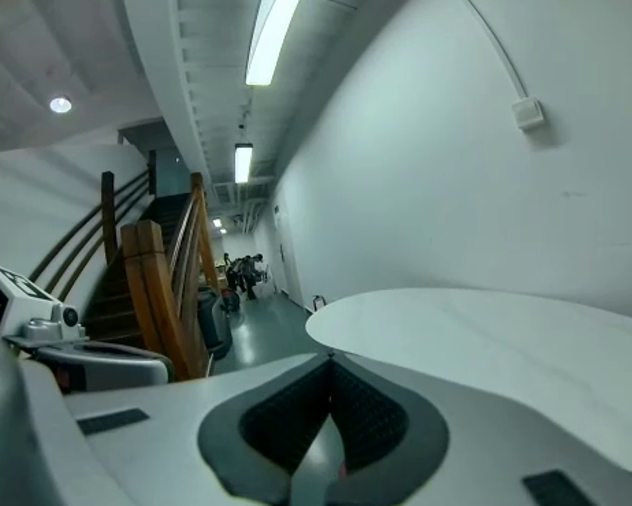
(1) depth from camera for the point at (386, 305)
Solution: Around 805 mm
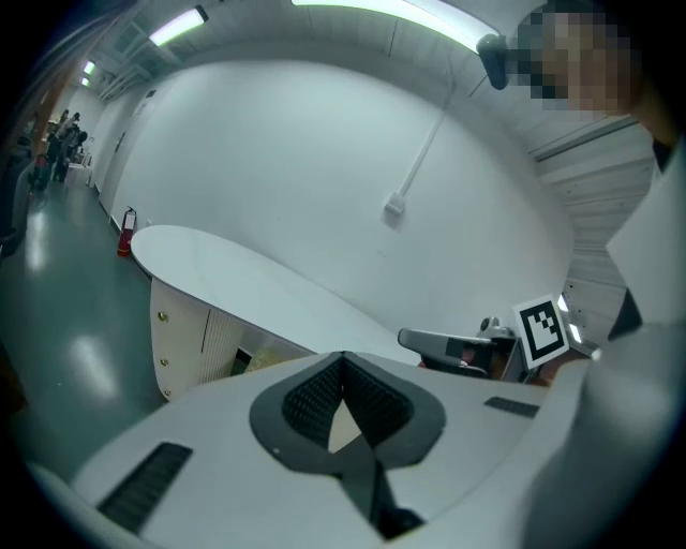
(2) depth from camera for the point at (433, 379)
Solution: Around 63 mm
